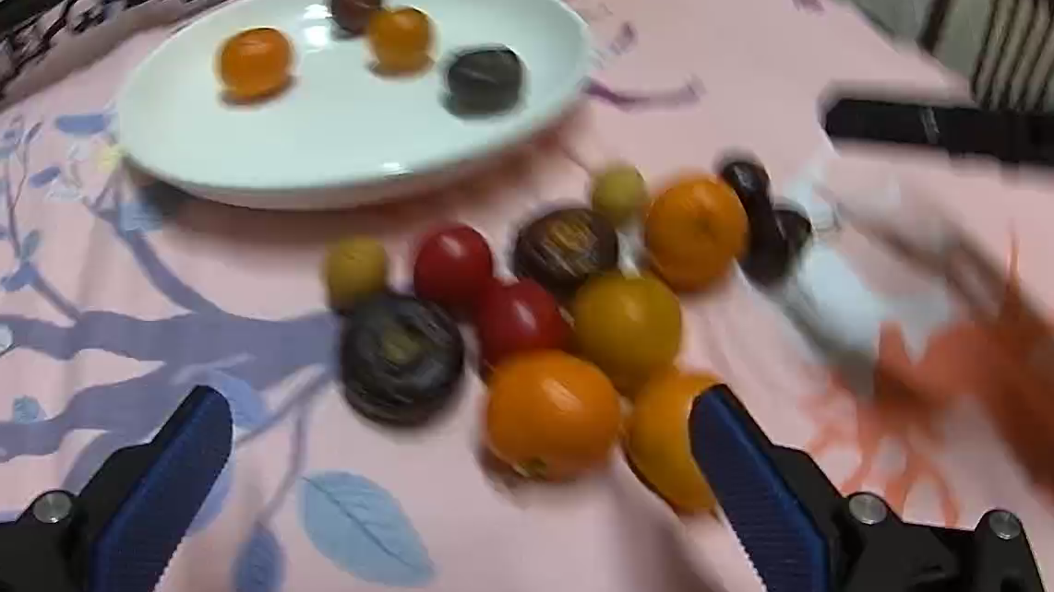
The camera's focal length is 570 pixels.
> Could you tell me the width of the dark fruit located at (399,343)?
Approx. 3.7 cm.
> how far away is the smooth orange fruit located at (552,406) from the white plate located at (353,135)
Approx. 17.8 cm.
> I'd like the distance from the camera to the smooth orange fruit located at (552,406).
Approx. 13.8 cm.
> depth from camera for the white plate
Approx. 27.1 cm.
